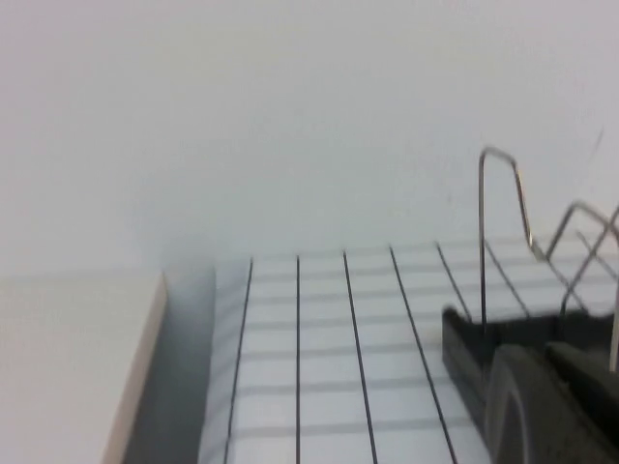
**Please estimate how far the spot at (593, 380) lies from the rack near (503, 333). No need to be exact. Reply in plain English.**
Around 39 cm, point to point.

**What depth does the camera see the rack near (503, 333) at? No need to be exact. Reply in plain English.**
It's 47 cm away.

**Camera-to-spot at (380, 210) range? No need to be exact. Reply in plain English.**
About 60 cm from the camera.

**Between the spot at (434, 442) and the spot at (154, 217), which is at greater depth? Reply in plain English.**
The spot at (154, 217) is farther.

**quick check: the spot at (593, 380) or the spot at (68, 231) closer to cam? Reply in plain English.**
Closer: the spot at (593, 380)

